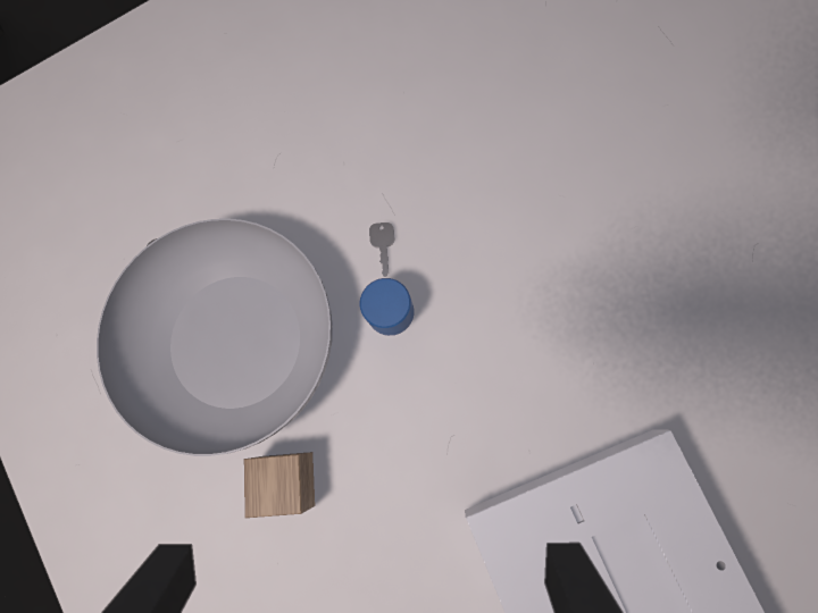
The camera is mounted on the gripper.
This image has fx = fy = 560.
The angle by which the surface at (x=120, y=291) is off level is 81 degrees.
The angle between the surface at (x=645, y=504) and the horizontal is 0 degrees.
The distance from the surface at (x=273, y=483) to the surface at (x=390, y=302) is 14.3 centimetres.
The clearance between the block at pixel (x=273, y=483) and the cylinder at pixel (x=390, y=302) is 9.9 centimetres.
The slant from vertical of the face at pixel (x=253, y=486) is 90 degrees.
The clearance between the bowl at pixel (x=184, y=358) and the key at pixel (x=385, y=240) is 5.0 centimetres.
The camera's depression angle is 77 degrees.
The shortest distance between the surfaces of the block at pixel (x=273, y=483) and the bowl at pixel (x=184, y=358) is 0.6 centimetres.
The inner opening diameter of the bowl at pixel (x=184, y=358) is 16.4 centimetres.
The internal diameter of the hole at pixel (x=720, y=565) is 0.5 centimetres.
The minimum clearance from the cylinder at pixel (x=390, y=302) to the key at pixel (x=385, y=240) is 1.0 centimetres.
